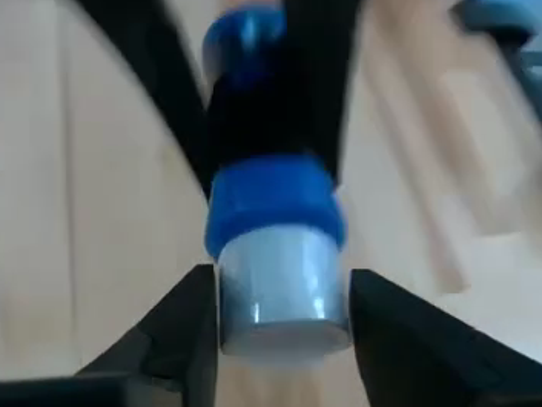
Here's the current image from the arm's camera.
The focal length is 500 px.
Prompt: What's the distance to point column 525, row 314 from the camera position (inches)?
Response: I'd say 9.5 inches.

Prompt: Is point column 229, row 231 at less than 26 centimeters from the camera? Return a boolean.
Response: True

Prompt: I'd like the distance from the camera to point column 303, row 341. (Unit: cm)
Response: Roughly 9.8 centimeters.

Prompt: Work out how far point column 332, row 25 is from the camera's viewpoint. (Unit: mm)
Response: The camera is 108 millimeters from point column 332, row 25.

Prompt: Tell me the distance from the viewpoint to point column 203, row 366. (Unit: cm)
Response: Depth: 6.4 centimeters.

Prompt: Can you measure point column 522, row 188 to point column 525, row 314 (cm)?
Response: The distance is about 7.6 centimeters.

